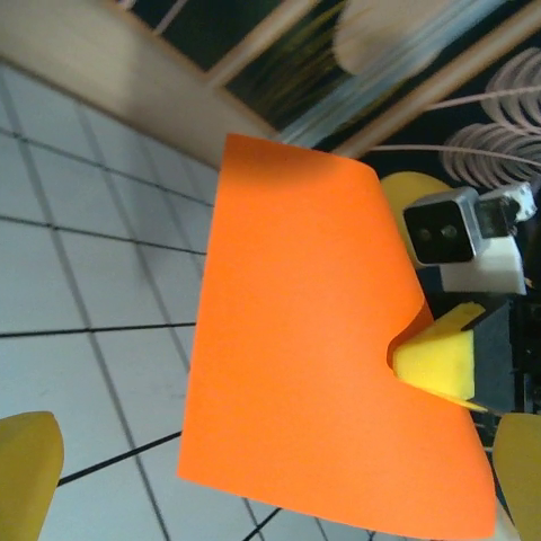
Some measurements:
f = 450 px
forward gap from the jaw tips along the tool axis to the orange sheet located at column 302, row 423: 9.9 cm
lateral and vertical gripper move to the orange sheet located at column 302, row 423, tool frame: right by 1.5 cm; down by 9.6 cm
